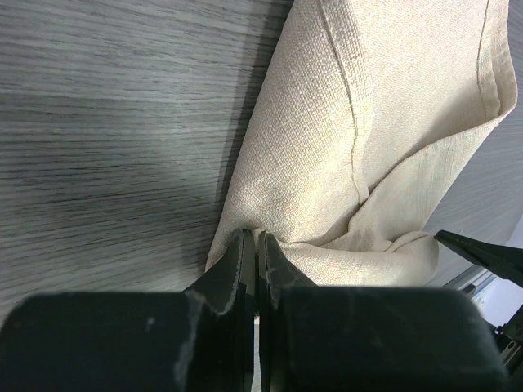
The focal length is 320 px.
Tell me how far the end effector's fingertips are from the cloth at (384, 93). Use centimeters.
Roughly 11.0cm.
